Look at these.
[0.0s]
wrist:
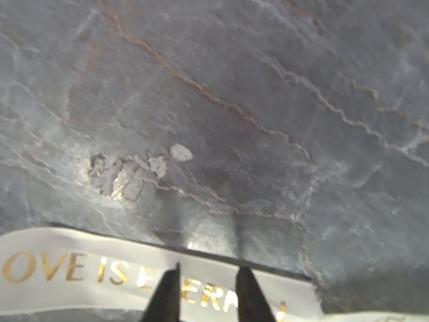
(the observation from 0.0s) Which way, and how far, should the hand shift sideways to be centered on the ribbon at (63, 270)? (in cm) Probably 5.2 cm left.
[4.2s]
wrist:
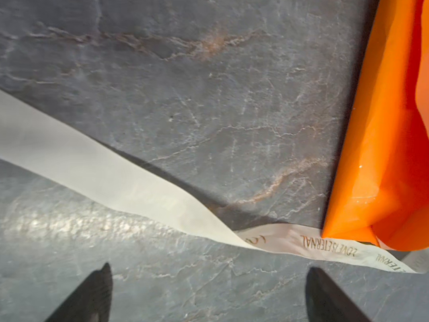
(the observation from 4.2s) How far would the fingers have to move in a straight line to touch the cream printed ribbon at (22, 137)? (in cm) Estimated at 9.8 cm.
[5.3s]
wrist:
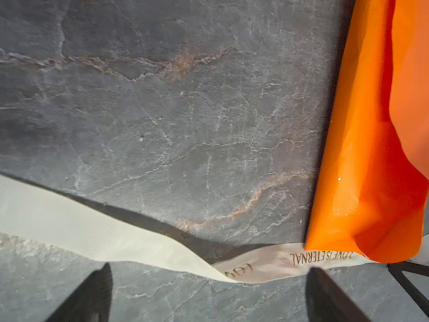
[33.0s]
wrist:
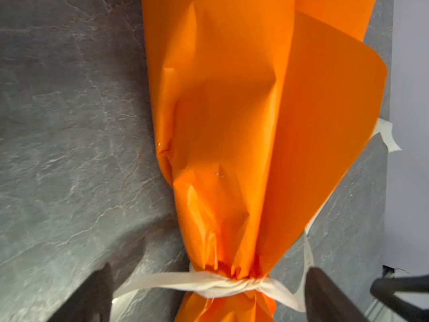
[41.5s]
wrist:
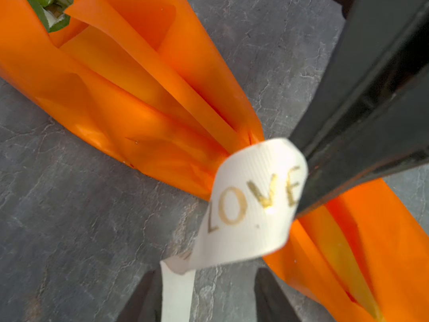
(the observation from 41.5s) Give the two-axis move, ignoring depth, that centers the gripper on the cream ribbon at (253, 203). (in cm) Approximately 1.4 cm right and 4.1 cm up.
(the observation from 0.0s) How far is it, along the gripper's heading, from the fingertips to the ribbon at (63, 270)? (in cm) 0.9 cm from the fingertips.
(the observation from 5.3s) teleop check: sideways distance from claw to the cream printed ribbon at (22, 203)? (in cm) 8.6 cm left, roughly.
